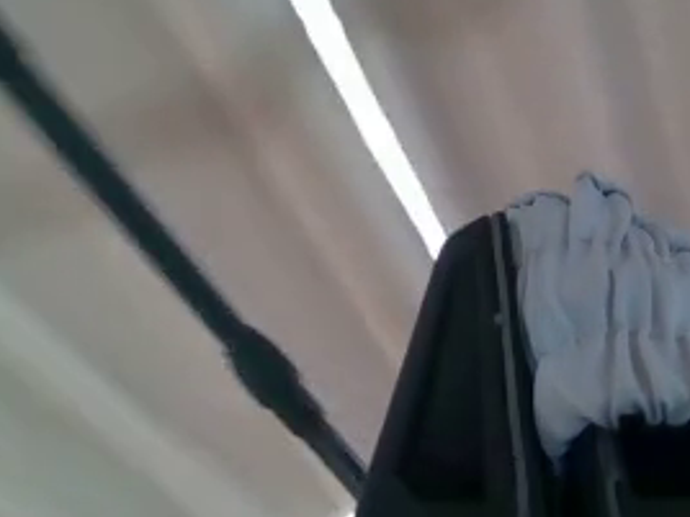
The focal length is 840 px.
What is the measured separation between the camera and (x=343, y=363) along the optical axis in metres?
1.044

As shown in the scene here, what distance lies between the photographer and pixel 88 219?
2.698 feet

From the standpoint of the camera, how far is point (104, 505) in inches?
46.63

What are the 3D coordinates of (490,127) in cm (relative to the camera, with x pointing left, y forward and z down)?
(-14.6, 82.1, -13.0)

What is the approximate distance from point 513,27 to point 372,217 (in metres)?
0.232

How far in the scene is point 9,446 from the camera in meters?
1.062

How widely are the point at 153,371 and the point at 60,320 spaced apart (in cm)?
12.8

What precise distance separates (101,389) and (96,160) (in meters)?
0.643

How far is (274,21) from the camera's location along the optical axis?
2.266 feet

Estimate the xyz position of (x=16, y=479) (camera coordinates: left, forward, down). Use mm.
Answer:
(403, 1103, 277)

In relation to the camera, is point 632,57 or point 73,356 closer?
point 632,57

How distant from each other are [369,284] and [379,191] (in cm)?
16.1

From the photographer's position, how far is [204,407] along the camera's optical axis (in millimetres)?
1065

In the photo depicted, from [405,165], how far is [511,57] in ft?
0.463

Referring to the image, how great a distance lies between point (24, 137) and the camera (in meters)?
0.752

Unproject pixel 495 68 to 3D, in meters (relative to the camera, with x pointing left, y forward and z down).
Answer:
(-0.142, 0.773, -0.178)

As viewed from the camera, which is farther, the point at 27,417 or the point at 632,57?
the point at 27,417

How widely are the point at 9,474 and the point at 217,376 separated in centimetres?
30.3

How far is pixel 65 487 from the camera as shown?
1.141 m

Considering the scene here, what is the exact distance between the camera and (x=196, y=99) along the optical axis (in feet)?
2.546

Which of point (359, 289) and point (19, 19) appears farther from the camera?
point (359, 289)
